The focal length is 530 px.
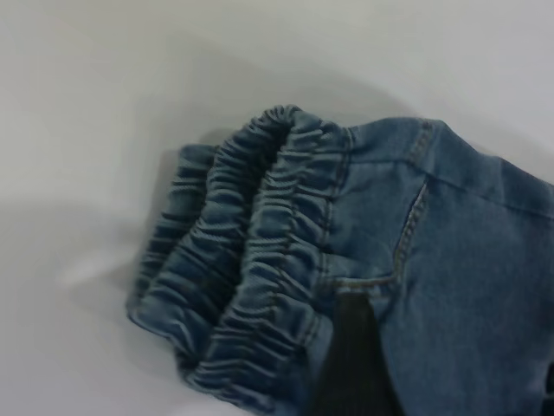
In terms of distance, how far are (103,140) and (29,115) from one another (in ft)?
0.109

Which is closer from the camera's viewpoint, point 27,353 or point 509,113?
point 27,353

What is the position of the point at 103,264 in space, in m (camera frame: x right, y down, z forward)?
(-0.084, 0.024, 0.251)

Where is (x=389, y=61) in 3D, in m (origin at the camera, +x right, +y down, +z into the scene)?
(0.069, -0.099, 0.344)

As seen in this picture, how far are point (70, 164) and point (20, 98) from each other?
0.036 metres

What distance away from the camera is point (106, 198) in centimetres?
25.5

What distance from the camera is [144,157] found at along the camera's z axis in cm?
26.6

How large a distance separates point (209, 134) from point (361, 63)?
0.115 m

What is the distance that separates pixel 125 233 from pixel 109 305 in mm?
35

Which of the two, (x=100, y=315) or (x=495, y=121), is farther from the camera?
(x=495, y=121)

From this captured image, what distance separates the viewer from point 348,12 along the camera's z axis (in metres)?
0.335

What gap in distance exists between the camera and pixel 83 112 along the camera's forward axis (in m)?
0.256

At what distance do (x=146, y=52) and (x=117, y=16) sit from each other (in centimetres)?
2.2

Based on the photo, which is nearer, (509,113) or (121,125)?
(121,125)

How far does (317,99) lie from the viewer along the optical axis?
0.315m

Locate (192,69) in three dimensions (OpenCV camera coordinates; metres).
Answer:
(-0.048, -0.077, 0.283)

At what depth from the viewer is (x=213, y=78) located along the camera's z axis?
28.8cm

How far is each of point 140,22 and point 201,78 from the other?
4.0 centimetres

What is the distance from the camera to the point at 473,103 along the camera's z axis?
0.373 meters

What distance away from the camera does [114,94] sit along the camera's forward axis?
0.263 m

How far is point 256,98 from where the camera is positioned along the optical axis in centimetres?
29.8
